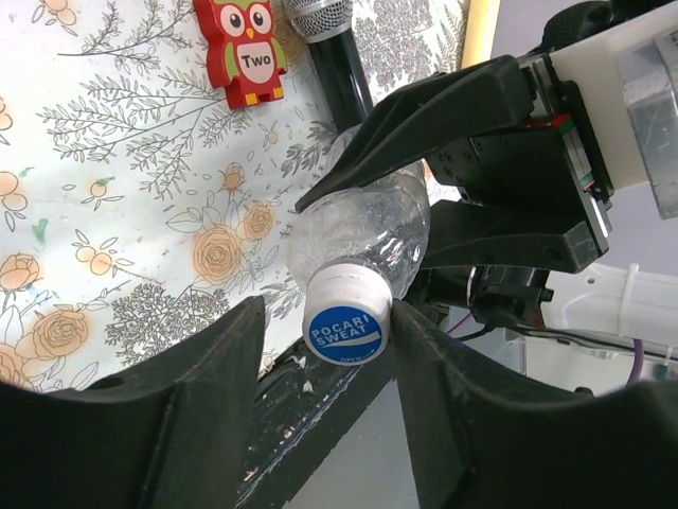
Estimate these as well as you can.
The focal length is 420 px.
- If a torch held at the camera lights two identical objects, which ends up lit more strongly, the cap at (350,297) or the microphone?
- The cap.
- To make the cap at (350,297) as far from the camera as the microphone, which way would the cap at (350,297) need to move, toward the camera or away from the camera?
- Away from the camera.
- If the photo were cut vertically halfway between the cap at (350,297) and the red owl block at (246,57), would the cap at (350,297) be on the right or left piece?
- Right.
- Rejecting the object shown higher in the frame, which of the cap at (350,297) or the red owl block at (246,57) would be chosen?
- The cap.
- If the cap at (350,297)'s image x-coordinate (increasing rightward) were mistakenly reported using the red owl block at (246,57)'s, would the value be too large or too small?
- Too small.
- With y measured upward from the image's bottom edge, is the y of the red owl block at (246,57) greater than the y of the cap at (350,297)?
- Yes.
